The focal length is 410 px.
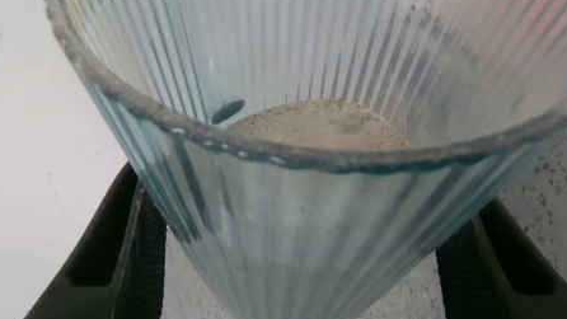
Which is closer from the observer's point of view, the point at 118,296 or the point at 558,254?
the point at 118,296

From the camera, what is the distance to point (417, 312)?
244mm

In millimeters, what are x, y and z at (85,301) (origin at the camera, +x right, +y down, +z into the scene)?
(-36, 26, 72)

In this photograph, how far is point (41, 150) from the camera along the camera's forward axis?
0.324m

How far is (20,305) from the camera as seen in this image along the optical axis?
0.618 m

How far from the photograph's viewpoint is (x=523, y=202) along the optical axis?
0.722 feet

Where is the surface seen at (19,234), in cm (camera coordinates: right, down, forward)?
(-29.0, 8.2, 43.0)

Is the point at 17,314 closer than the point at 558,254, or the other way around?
the point at 558,254

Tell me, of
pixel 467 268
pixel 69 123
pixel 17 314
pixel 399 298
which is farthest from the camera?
pixel 17 314

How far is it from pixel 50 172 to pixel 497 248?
36.2cm

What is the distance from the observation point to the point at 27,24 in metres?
0.238

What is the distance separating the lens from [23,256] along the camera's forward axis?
478 millimetres

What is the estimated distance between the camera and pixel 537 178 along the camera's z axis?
0.715ft

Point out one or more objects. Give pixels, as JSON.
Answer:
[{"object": "cup", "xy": [332, 193]}]

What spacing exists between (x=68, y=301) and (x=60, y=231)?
432 mm

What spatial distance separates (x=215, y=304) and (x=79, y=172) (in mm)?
174

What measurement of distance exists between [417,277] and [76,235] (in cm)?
38.7

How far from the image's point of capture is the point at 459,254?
0.318 ft
